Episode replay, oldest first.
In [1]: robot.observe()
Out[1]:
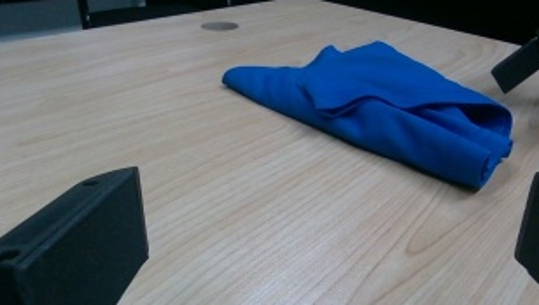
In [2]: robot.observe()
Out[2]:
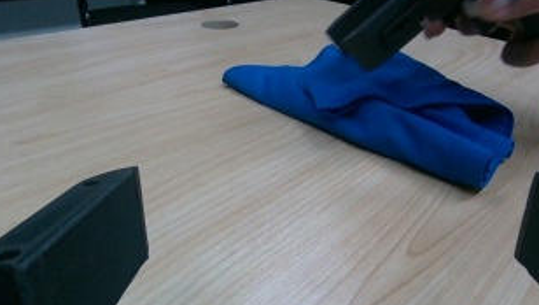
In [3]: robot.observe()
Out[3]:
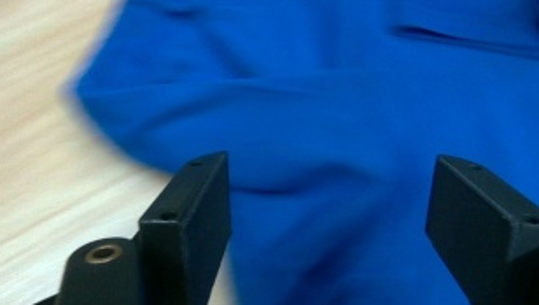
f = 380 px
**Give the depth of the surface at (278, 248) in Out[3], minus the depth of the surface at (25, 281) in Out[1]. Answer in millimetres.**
94 mm

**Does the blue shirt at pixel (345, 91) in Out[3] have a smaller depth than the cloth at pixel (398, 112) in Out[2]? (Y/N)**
Y

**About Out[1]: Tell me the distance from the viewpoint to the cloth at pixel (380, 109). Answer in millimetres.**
246 mm

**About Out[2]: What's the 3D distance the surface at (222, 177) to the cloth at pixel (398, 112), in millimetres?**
118 mm

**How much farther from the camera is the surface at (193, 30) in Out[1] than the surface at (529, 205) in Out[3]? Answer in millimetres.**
431 mm

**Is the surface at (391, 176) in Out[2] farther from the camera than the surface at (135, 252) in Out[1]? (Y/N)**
Y

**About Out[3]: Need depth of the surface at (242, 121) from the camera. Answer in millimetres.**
171 mm

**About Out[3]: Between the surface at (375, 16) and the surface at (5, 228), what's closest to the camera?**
the surface at (5, 228)

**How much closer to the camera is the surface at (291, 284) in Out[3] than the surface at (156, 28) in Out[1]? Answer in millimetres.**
361 mm

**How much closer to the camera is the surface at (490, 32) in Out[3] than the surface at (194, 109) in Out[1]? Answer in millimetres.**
105 mm

